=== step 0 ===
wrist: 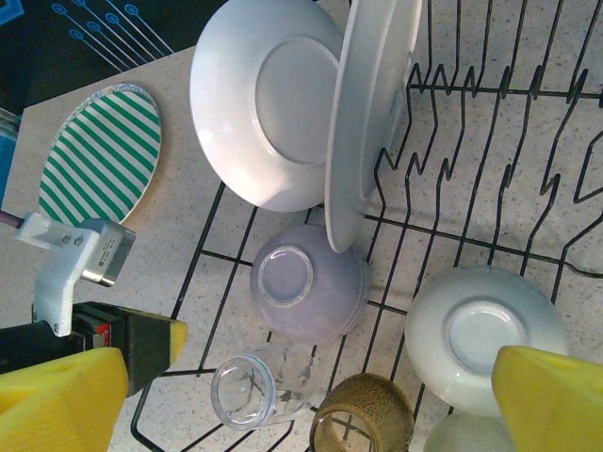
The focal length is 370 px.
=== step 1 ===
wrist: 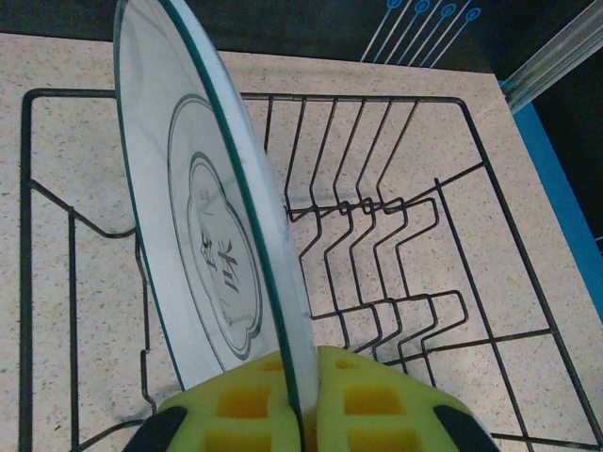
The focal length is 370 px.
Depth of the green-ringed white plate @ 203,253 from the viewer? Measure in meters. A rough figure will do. 0.17 meters
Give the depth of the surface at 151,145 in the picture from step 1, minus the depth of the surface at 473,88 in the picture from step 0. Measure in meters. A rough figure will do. -0.19 meters
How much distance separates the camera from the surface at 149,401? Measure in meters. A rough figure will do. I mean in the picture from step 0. 0.43 meters
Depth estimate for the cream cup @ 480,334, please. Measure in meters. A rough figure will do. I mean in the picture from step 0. 0.24 meters
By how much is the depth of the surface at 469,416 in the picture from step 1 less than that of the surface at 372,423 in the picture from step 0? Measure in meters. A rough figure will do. 0.19 meters
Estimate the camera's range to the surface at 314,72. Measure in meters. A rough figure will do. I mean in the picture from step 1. 0.44 meters
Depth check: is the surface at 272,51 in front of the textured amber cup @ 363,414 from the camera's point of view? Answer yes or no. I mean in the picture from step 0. no
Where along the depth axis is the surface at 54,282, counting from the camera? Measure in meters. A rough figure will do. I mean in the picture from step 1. 0.28 meters
